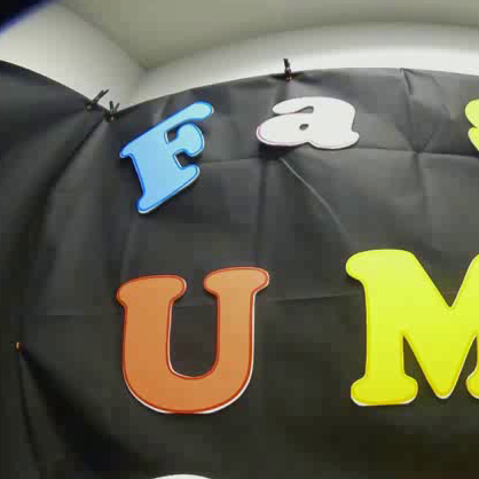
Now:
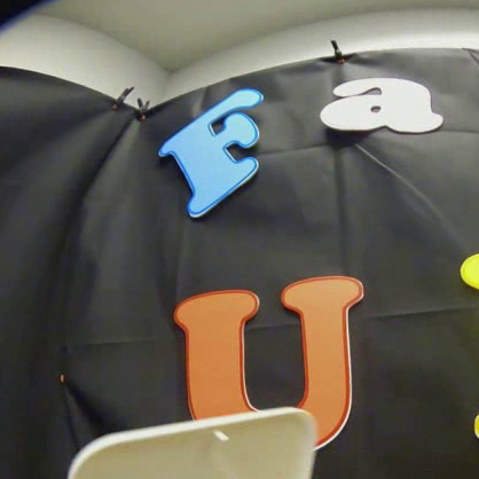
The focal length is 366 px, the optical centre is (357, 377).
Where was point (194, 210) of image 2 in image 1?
[142, 207]
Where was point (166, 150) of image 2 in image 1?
[126, 153]
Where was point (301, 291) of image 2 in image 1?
[220, 278]
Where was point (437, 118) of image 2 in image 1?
[354, 136]
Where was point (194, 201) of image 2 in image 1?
[143, 199]
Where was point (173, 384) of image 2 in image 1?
[111, 351]
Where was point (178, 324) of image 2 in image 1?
[119, 302]
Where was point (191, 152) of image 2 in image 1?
[146, 157]
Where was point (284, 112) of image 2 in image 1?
[229, 125]
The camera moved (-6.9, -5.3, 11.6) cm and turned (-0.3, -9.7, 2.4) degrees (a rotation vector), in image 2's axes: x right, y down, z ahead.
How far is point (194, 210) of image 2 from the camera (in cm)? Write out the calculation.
In image 1: (142, 207)
Lens distortion: too large to triangulate
Depth by eye ~ 56.3 cm
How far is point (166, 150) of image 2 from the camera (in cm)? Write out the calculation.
In image 1: (126, 153)
Lens distortion: too large to triangulate
Depth by eye ~ 57.9 cm
